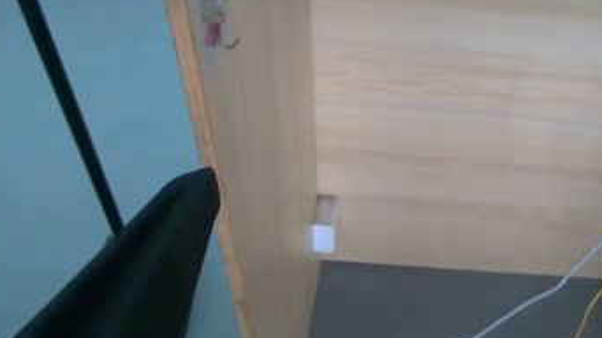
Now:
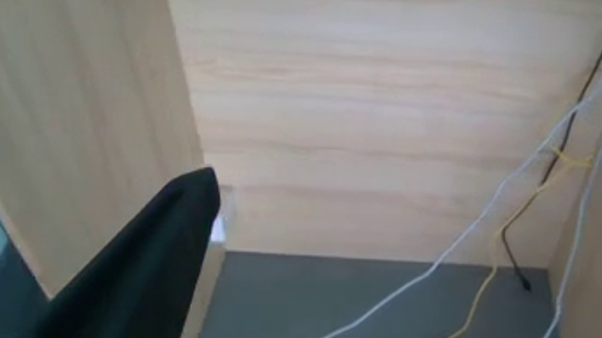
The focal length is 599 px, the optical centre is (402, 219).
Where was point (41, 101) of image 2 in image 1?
[255, 122]
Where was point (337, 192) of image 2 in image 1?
[446, 204]
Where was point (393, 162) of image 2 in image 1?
[510, 175]
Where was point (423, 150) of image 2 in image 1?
[543, 163]
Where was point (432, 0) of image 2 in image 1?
[583, 15]
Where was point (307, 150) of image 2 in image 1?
[425, 162]
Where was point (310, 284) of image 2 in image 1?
[411, 296]
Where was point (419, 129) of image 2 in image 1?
[544, 142]
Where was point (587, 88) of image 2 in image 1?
out of view
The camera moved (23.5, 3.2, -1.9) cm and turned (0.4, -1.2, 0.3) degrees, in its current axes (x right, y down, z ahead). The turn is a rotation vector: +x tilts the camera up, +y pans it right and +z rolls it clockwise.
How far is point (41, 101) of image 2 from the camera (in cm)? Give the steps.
In image 1: (255, 122)
Lens distortion: small
With the camera's turn undone = (255, 122) rotated by (-0.4, 1.2, -0.3) degrees = (268, 127)
Disparity in x = 268 − 41 = 227 px
Pixels from centre = 268 − 402 = -134 px
Depth = (focal length × move right − pixels from centre × move ahead) / disparity = (599 × 23.5 − (-134) × (-1.9)) / 227 = (14076.5 − 254.6) / 227 = 13821.9 / 227 = 60.9 cm
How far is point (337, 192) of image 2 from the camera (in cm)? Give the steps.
In image 1: (446, 204)
Lens distortion: small
With the camera's turn undone = (446, 204) rotated by (-0.4, 1.2, -0.3) degrees = (459, 208)
Disparity in x = 459 − 337 = 122 px
Pixels from centre = 459 − 402 = 57 px
Depth = (focal length × move right − pixels from centre × move ahead) / disparity = (599 × 23.5 − 57 × (-1.9)) / 122 = (14076.5 − (-108.3)) / 122 = 14184.8 / 122 = 116.3 cm
